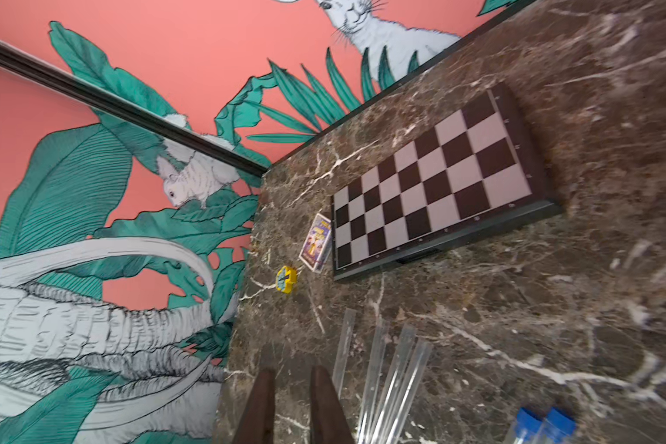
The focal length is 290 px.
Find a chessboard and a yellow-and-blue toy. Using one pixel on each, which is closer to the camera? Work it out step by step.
Chessboard: at (460, 186), depth ≈ 32.1 cm
Yellow-and-blue toy: at (286, 276), depth ≈ 59.2 cm
Compare the depths: 32.1 < 59.2
Closer to the camera: chessboard
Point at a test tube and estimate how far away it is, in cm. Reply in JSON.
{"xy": [379, 338], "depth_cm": 37.8}
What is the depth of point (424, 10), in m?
0.418
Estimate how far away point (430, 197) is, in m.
0.348
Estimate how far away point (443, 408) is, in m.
0.299
